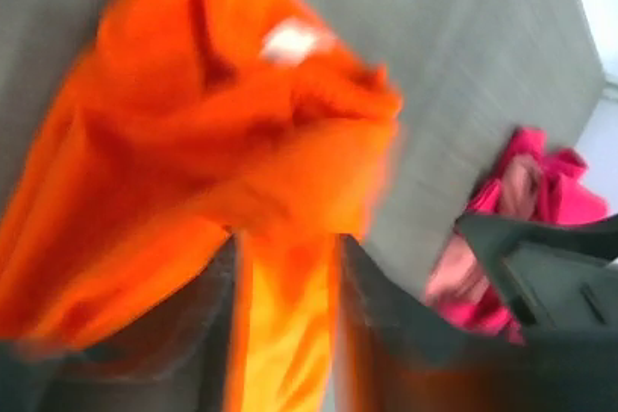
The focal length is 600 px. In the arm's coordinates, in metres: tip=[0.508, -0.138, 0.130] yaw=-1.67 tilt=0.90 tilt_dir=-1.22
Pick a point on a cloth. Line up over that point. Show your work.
Cloth: pixel (181, 141)
Going straight down, the gripper lands at: (65, 113)
Error right in the image: about 0.038 m
Error up in the image: about -0.022 m
Image right, in the arm's axes = (cos(yaw), sin(yaw)) = (cos(-1.67), sin(-1.67)) = (-0.099, -0.995)
Image up, in the arm's axes = (-sin(yaw), cos(yaw)) = (0.995, -0.099)
Move = error right * image right + error up * image up = 0.038 * (-0.099, -0.995) + (-0.022) * (0.995, -0.099) = (-0.026, -0.036) m
New position = tip + move = (0.508, -0.138) + (-0.026, -0.036) = (0.482, -0.174) m
Length of the move = sqrt((-0.026)^2 + (-0.036)^2) = 0.044 m
Lined up before moving (within 0.02 m)? 0.044 >= 0.02, so no
